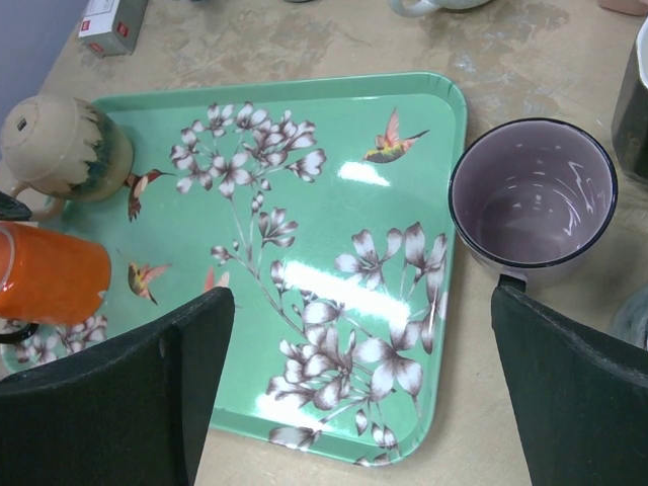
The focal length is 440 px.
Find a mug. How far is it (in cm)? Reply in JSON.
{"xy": [64, 144], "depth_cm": 39.8}
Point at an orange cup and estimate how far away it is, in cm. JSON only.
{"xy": [34, 272], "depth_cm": 37.8}
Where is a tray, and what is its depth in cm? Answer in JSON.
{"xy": [294, 215], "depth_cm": 38.4}
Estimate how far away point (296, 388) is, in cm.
34.3
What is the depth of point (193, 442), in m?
0.116
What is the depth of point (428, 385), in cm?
30.6
